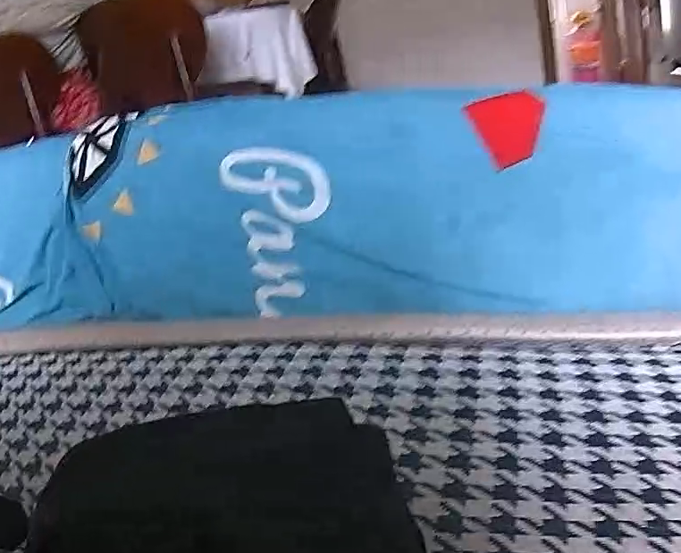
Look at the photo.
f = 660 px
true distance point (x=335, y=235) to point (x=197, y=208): 4 inches
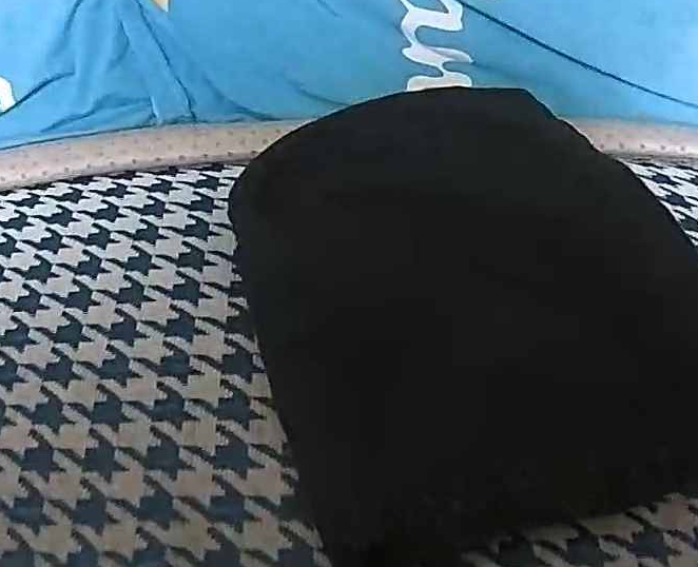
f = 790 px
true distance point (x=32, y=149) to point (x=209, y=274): 6 inches
